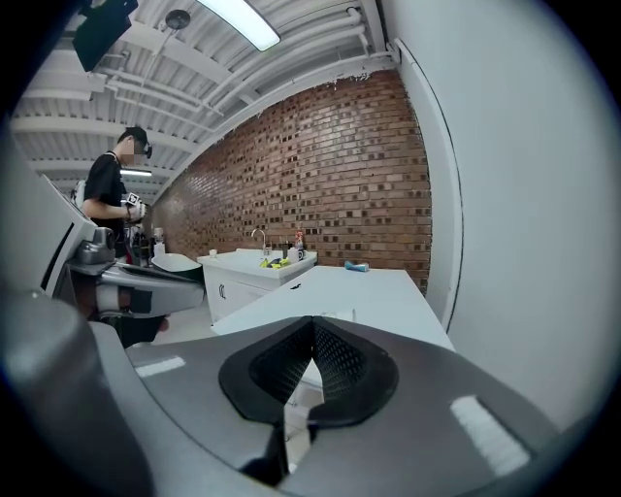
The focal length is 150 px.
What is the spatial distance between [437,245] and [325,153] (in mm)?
1050

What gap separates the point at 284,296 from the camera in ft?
1.786

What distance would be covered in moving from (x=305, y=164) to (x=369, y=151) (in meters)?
0.536

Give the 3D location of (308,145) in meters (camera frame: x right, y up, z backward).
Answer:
(-0.037, 0.880, -1.137)

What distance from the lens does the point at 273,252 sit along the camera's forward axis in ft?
4.439

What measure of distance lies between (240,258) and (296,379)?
4.342 feet

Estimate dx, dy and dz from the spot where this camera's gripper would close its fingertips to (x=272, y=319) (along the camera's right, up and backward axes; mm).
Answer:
(-108, -161, -277)

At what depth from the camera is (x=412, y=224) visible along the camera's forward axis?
863 mm

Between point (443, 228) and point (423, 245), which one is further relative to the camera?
point (423, 245)

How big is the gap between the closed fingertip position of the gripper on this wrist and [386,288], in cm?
58.3

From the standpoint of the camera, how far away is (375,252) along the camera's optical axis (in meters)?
0.989

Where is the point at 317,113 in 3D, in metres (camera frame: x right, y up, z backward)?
(0.051, 1.207, -1.064)

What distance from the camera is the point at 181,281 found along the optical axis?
0.120 metres

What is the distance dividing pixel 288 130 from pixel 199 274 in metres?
2.504

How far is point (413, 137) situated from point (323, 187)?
786 mm

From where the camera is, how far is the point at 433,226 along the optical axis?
0.781 meters

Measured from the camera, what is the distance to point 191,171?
221.4 cm

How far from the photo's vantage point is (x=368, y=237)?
1003mm

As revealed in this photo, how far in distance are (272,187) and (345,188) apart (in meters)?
0.720

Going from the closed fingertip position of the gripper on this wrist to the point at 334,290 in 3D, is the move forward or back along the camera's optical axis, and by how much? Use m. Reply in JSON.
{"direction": "forward", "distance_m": 0.487}

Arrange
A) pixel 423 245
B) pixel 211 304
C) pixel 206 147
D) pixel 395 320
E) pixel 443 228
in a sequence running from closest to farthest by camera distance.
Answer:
pixel 395 320 → pixel 443 228 → pixel 423 245 → pixel 211 304 → pixel 206 147

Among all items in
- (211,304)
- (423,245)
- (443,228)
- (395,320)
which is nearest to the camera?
(395,320)

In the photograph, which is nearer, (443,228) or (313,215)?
(443,228)

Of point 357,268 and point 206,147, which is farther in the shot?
point 206,147

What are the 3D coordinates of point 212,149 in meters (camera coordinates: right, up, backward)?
(-1.629, 1.564, -1.841)

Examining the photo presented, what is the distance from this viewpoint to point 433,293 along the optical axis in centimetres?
72.8

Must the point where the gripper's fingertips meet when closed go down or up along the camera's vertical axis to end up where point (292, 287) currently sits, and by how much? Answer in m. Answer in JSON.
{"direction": "down", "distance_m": 0.138}
